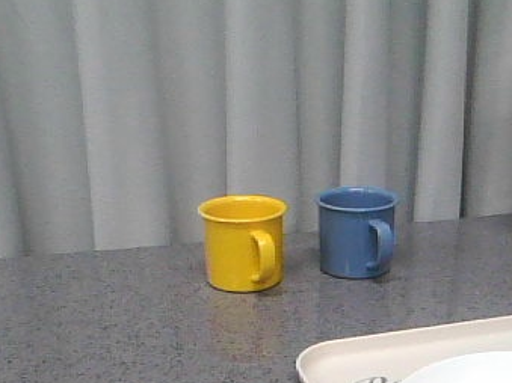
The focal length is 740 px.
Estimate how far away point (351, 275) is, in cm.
67.4
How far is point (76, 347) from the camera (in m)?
0.550
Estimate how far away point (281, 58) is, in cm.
73.7
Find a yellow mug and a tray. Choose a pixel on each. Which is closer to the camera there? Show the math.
Yellow mug: pixel (243, 223), depth ~ 61.6 cm
Tray: pixel (351, 374), depth ~ 50.3 cm
Compare the depths: 50.3 < 61.6
Closer: tray
